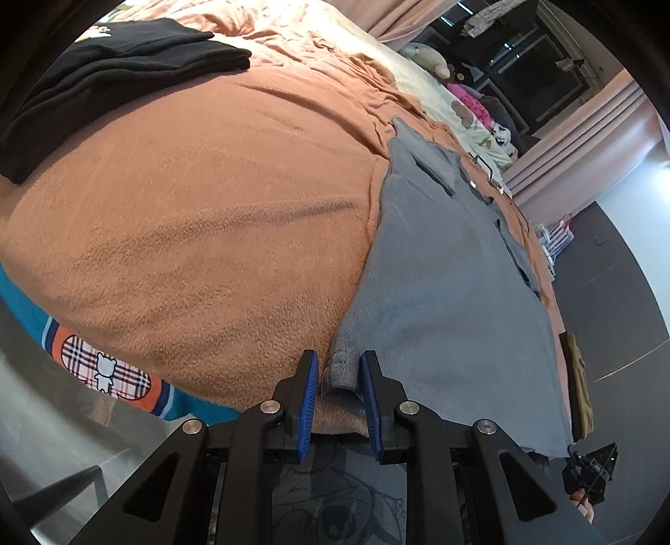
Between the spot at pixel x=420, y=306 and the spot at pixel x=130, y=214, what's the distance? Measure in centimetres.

19.5 centimetres

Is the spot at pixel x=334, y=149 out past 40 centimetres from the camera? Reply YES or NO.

NO

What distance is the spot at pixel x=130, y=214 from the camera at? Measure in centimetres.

9.6 centimetres

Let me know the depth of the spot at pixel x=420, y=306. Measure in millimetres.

182 millimetres

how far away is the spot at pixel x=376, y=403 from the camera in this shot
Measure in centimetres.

8.0 centimetres

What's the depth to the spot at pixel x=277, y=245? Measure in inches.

5.6 inches

